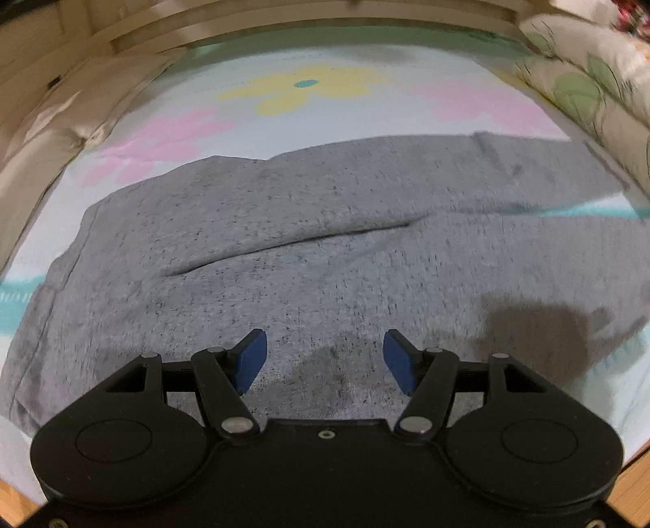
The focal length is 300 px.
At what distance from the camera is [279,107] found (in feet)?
1.489

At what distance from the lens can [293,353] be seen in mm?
192

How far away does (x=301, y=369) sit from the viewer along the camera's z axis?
18.6 centimetres

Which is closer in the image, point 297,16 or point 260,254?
point 260,254

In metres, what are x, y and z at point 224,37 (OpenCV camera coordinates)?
(-0.444, -0.959, 0.889)

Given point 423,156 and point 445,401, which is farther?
point 423,156

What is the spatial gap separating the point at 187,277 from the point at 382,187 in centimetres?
19.3

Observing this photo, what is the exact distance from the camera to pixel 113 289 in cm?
22.0

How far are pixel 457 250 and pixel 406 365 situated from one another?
0.151m

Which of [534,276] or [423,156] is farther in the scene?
[423,156]

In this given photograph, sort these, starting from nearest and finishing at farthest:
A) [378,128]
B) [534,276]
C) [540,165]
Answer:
1. [534,276]
2. [540,165]
3. [378,128]

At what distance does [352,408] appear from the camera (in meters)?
0.170

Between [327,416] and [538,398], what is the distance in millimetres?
134

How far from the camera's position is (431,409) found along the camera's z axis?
65 mm

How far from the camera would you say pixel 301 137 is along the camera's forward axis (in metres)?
0.389

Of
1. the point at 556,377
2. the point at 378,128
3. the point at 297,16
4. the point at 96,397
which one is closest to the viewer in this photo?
the point at 96,397

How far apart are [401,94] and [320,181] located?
344 millimetres

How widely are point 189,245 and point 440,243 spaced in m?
0.210

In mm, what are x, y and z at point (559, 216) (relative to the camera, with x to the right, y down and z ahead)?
(231, -55, 238)

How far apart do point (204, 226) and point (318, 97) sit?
0.361 meters

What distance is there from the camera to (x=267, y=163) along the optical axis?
309 millimetres

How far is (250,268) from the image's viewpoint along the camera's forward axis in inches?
9.00

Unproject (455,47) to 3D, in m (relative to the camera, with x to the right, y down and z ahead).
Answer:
(0.401, -0.732, 0.716)
